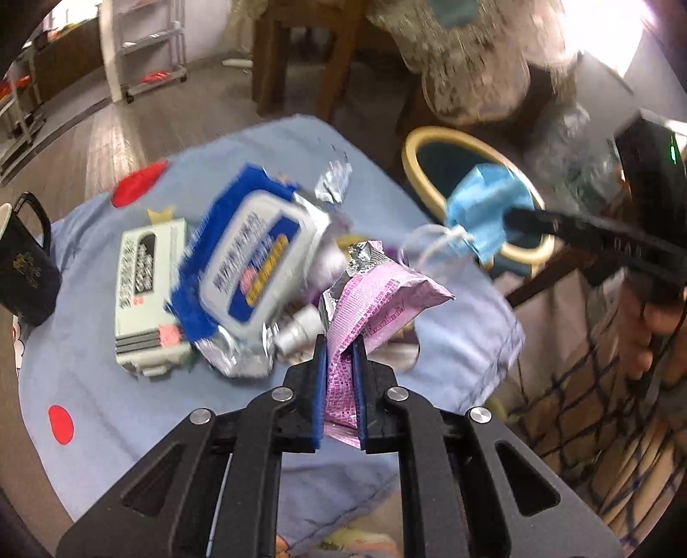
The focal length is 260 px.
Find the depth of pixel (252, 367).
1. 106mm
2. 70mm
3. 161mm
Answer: 3. 161mm
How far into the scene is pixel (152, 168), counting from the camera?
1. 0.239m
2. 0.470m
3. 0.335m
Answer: 1. 0.239m
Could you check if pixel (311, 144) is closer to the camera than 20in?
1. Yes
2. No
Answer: 1. Yes
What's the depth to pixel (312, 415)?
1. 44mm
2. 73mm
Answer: 2. 73mm
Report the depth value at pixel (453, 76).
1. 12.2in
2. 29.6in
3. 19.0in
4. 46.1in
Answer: 1. 12.2in
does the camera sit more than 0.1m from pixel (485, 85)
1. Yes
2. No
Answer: 1. Yes
